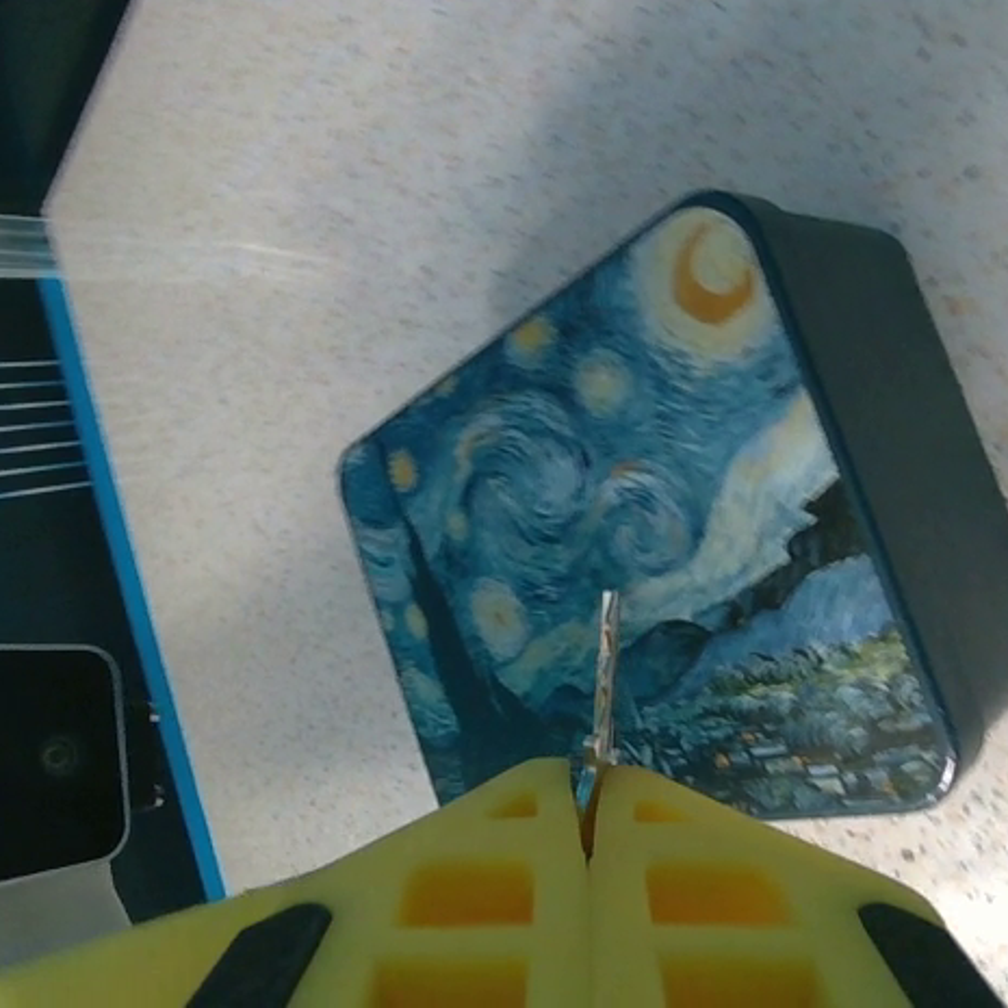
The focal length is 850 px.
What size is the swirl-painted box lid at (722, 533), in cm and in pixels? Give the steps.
True size ≈ 18.2 cm
Endpoints: (395, 663), (976, 434)
Apparent size = sqrt((976 - 395)^2 + (663 - 434)^2) = 625 px
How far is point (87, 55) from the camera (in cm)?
55.8
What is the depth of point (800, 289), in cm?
16.5
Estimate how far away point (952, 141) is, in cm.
20.5
